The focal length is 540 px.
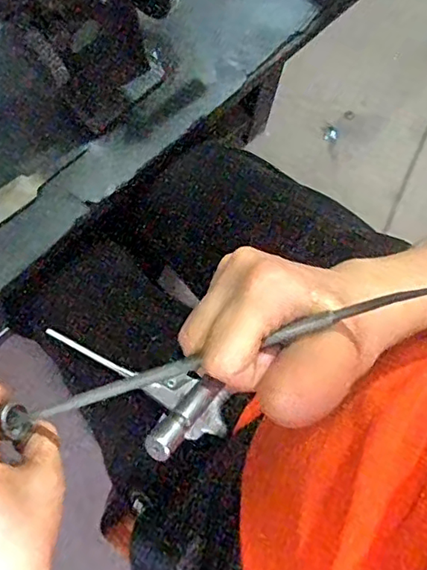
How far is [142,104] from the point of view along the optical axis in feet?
1.42

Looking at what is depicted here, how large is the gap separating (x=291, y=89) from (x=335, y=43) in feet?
0.42

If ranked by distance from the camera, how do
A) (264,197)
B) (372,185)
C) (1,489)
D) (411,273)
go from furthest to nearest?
1. (372,185)
2. (264,197)
3. (411,273)
4. (1,489)

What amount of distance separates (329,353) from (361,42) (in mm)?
1000

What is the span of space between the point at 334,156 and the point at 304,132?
0.256 feet

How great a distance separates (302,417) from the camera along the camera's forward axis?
9.53 inches

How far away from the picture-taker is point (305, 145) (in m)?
1.05

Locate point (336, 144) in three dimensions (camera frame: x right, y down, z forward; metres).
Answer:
(0.251, -0.293, 1.097)

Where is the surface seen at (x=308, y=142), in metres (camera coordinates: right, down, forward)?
(0.188, -0.289, 1.062)

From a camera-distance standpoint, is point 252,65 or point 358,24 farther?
point 358,24

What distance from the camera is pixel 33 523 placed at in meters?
0.28

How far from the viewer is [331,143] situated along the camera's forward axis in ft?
3.59

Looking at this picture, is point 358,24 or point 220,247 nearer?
point 220,247

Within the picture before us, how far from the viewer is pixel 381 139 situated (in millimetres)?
1084

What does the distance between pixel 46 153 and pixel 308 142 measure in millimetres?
741

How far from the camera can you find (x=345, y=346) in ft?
0.80

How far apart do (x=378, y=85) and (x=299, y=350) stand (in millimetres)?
983

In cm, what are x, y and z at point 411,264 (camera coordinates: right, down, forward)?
(11.1, -1.5, 32.1)

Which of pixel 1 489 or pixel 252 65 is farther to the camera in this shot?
pixel 252 65

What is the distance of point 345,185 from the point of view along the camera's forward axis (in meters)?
1.06

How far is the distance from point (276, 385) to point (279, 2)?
1.216 ft

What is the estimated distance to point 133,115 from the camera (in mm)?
431

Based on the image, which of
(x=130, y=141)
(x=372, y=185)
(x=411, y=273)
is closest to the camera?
(x=411, y=273)
